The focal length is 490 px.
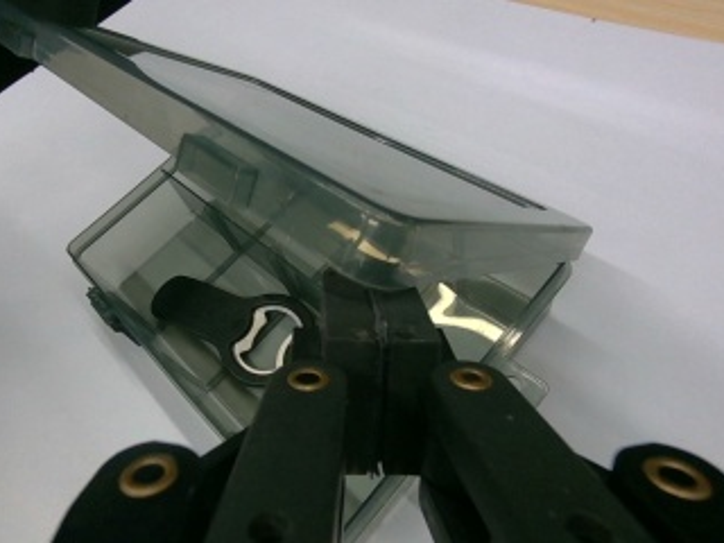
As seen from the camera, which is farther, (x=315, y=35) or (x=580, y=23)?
(x=315, y=35)

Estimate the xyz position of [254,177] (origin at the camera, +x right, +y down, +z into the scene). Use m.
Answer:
(-0.022, -0.019, 0.097)

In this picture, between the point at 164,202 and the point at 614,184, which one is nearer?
the point at 614,184

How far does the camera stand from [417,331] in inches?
3.11

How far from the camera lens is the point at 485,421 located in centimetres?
6.4

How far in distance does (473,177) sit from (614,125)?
0.08 meters

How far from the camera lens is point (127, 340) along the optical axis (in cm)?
25.0

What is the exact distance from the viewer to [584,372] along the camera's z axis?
19.8 centimetres

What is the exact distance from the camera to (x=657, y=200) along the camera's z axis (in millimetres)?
232

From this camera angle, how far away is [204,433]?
214 mm

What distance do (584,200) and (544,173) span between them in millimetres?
25

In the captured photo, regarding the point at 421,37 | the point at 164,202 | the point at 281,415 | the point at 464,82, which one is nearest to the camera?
the point at 281,415

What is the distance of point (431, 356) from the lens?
0.08m

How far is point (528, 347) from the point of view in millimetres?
207

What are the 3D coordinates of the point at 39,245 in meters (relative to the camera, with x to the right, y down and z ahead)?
(-0.211, -0.017, 0.304)

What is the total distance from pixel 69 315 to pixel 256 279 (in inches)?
4.54

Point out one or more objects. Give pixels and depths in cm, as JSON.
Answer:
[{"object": "bottle opener", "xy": [231, 329], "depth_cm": 22.7}]

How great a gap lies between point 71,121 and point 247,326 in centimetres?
27.7
